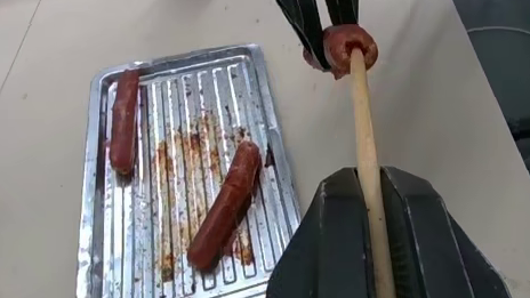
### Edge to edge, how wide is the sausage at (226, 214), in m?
Close to 0.021 m.

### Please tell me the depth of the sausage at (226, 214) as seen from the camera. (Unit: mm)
Maybe 272 mm.

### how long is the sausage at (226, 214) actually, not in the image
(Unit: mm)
86 mm end to end.

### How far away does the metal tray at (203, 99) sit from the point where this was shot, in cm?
The metal tray at (203, 99) sits about 34.8 cm away.

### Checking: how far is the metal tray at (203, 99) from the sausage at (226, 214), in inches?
About 4.5 in.

